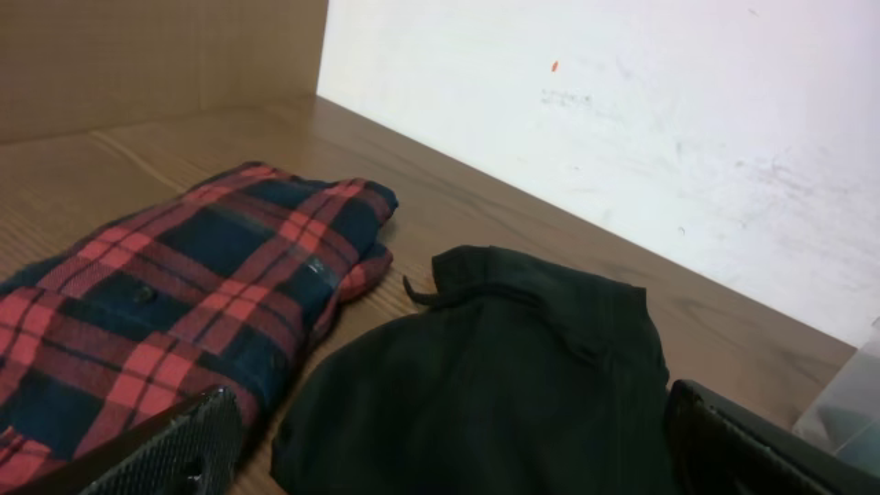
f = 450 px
Prompt: Please report the distance between the fingertips and the red plaid shirt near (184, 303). I need it in millimetres. Tell me briefly.
Response: I estimate 199 mm.

Prompt: Is 300 mm more than the distance from the fingertips to the teal garment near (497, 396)?
Response: Yes

